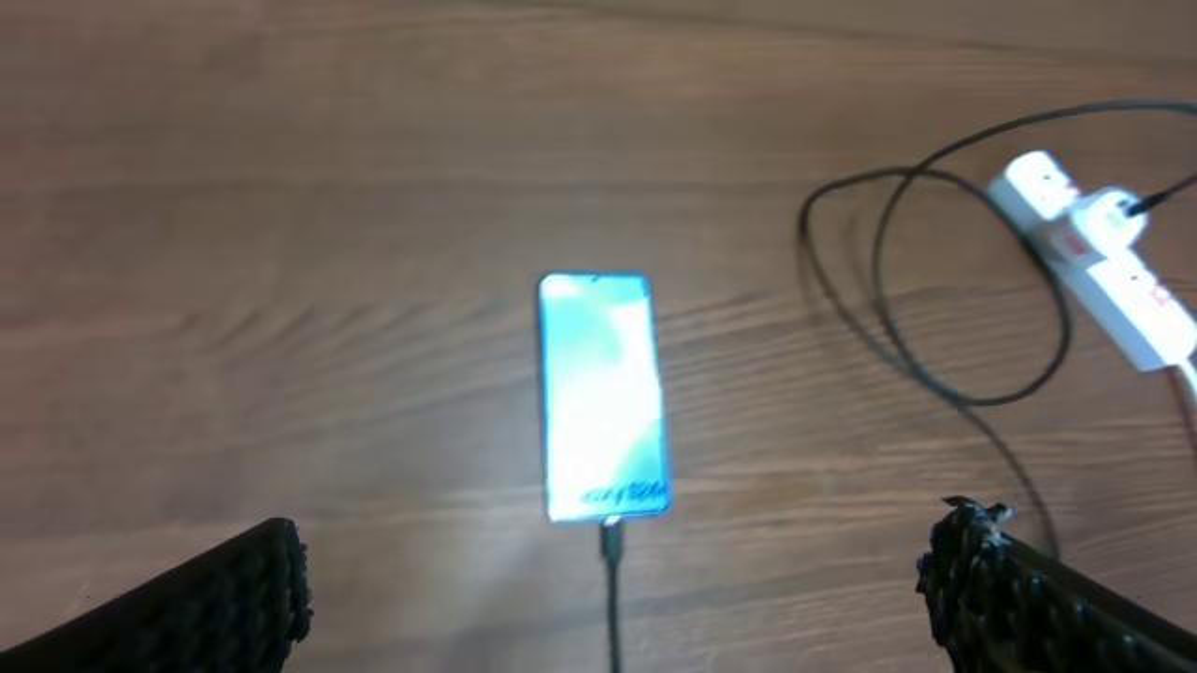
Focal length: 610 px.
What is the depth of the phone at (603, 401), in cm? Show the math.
Real size ~ 15.9 cm
Edges: (596, 273), (610, 519)
Size in pixels = sqrt((610 - 596)**2 + (519 - 273)**2) = 246 px
Distance = focal length * real size / size in pixels = 610 * 15.9 / 246 = 39.4 cm
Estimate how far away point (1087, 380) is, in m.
0.489
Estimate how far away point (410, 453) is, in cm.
35.5
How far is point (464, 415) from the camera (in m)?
0.369
